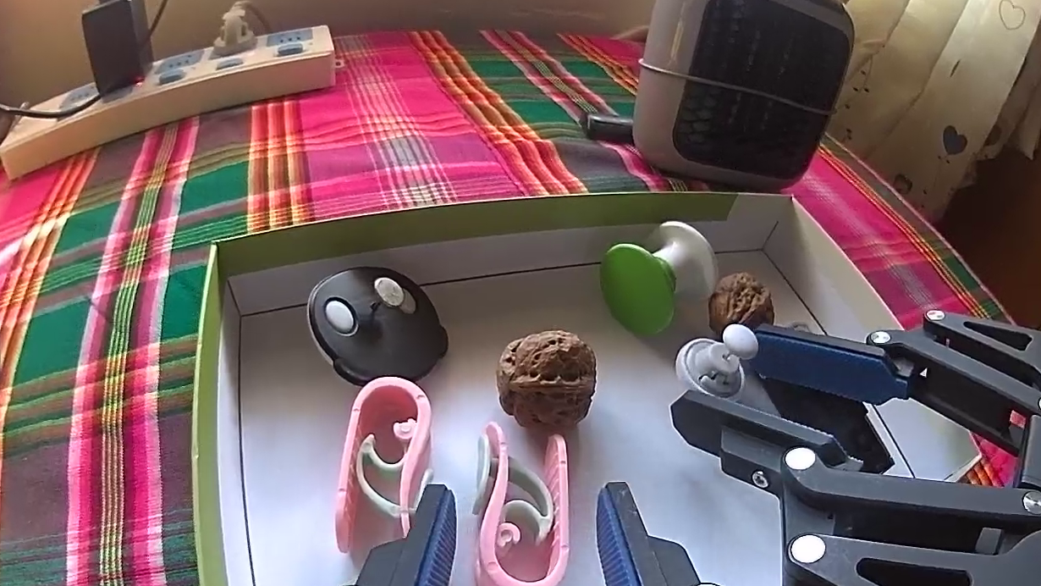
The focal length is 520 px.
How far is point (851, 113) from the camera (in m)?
0.564
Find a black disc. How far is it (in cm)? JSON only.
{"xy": [377, 324], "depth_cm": 14.7}
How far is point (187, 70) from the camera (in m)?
0.248
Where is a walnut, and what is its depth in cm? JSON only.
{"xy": [548, 379], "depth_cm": 14.1}
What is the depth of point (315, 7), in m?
0.359
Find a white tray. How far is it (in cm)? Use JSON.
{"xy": [220, 434], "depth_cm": 11.9}
